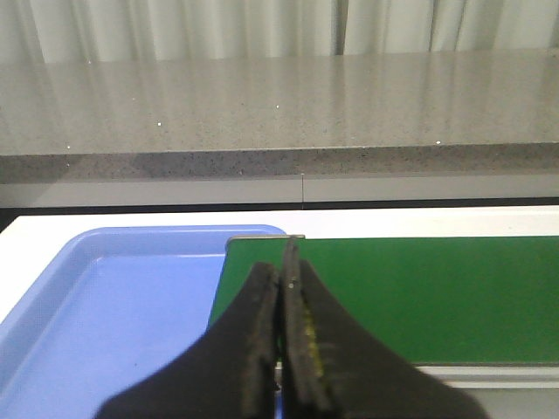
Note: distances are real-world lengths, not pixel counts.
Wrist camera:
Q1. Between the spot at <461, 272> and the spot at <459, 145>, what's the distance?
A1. Around 22.5 cm

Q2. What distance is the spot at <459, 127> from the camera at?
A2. Around 59.9 cm

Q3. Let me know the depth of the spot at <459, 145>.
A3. Around 54.2 cm

